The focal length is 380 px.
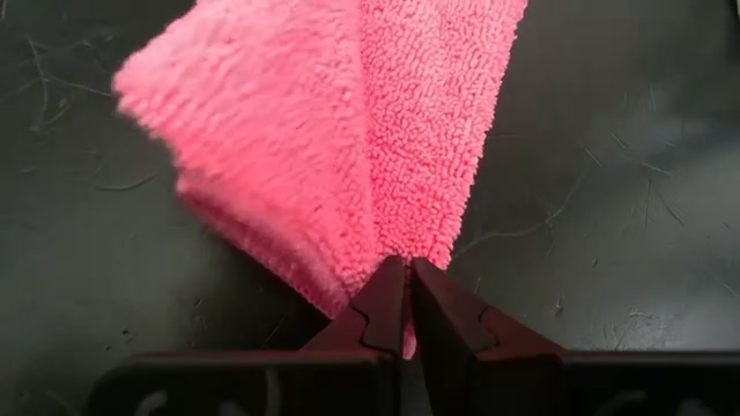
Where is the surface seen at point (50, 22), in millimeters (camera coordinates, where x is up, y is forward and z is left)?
(48, 94, 81)

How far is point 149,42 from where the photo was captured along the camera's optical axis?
10.0 centimetres

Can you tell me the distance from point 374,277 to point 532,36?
11.7 cm

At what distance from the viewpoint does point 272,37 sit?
106 millimetres

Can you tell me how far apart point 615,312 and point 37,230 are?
0.17 metres

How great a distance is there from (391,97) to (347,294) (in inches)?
2.40

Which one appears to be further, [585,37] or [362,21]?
[585,37]

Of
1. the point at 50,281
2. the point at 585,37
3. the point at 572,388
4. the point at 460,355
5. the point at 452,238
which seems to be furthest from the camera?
the point at 585,37

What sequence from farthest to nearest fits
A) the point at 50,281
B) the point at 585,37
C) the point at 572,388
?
the point at 585,37 → the point at 50,281 → the point at 572,388

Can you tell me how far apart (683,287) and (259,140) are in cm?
16.4

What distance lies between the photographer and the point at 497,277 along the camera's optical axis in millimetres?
120

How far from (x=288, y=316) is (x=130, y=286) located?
0.04 meters

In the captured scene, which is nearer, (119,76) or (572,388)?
(572,388)

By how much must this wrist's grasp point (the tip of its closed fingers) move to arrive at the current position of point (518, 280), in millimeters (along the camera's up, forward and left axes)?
(-3, 12, -37)

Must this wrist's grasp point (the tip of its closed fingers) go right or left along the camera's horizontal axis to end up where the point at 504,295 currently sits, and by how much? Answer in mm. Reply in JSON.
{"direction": "right", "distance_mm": 32}

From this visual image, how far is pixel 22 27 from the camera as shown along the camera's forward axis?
92 mm

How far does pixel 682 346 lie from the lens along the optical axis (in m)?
0.14

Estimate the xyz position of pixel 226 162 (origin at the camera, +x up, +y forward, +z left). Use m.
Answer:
(0.013, 0.097, 0.038)

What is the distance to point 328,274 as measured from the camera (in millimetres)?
99

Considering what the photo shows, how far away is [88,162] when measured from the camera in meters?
0.09

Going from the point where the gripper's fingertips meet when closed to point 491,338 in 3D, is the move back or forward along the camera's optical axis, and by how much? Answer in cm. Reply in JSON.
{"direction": "back", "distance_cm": 4.8}

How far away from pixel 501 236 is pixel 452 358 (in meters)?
0.07

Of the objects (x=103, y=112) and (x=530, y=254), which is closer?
(x=103, y=112)

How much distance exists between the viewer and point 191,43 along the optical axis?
0.324 ft

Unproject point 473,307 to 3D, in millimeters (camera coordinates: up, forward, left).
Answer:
(-19, 73, -20)

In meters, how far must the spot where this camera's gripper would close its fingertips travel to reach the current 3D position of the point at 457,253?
0.02

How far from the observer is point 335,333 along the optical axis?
64 millimetres
